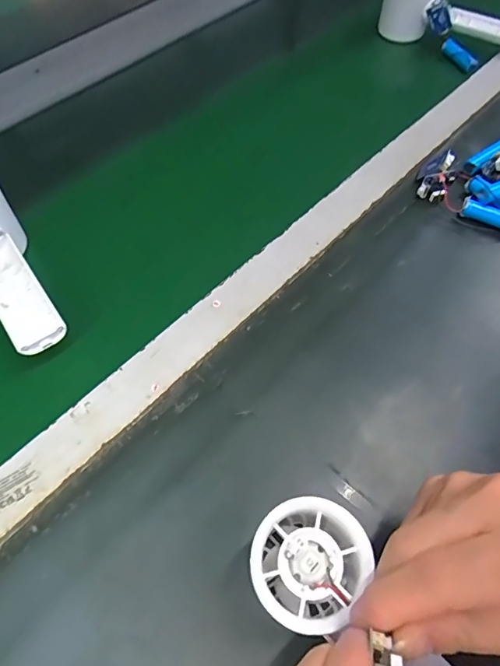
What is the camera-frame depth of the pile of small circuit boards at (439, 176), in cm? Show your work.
Edge pixels: (450, 149), (421, 199)
Real span across the view ≈ 5.1 cm
Span in pixels = √((450 - 421)² + (199 - 149)²) = 58 px
Focal length ≈ 460 px
Depth = focal length · real span / span in pixels = 460 · 5.1 / 58 = 40.4 cm
